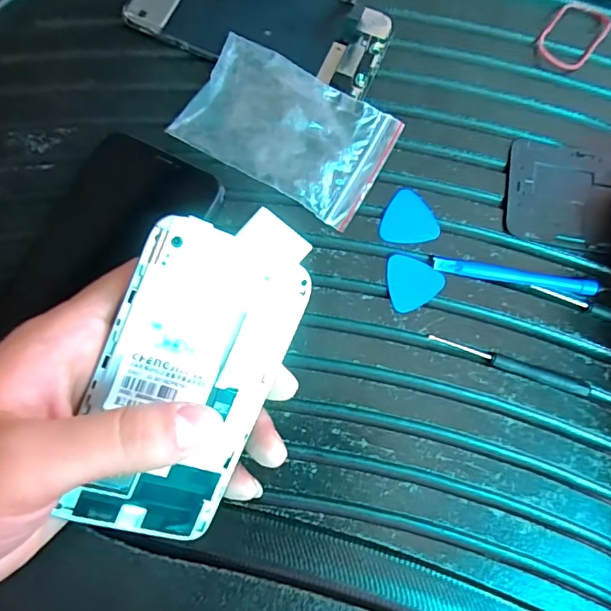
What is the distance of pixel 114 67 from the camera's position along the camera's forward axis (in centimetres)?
28.1

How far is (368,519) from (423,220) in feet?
0.503

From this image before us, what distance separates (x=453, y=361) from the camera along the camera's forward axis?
0.248 meters

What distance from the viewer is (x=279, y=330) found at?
188 mm

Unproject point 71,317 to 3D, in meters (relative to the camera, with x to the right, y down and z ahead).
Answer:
(-0.078, 0.004, 0.165)

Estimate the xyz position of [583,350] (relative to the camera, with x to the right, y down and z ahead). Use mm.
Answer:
(142, 23, 252)

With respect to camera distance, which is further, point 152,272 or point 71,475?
point 152,272

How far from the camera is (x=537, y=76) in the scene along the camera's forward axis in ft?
0.951

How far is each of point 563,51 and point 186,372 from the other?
28.4 centimetres

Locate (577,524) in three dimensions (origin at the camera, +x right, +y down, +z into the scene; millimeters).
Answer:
(127, 102, 231)

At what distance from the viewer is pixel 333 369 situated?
9.74 inches

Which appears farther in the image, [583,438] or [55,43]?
[55,43]

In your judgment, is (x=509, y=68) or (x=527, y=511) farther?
(x=509, y=68)

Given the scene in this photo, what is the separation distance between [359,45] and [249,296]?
0.612 ft

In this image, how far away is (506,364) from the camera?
0.245 m

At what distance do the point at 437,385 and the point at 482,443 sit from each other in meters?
0.034

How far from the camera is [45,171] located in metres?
0.266

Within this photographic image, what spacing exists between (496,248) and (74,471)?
0.221m

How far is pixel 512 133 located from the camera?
0.278 meters

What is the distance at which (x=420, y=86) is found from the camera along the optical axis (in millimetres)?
285

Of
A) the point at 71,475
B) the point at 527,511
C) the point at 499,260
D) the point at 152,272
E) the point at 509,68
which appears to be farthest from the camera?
the point at 509,68

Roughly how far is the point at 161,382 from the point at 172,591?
0.102 metres

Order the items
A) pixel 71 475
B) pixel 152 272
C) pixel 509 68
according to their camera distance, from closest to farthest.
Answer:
pixel 71 475 < pixel 152 272 < pixel 509 68
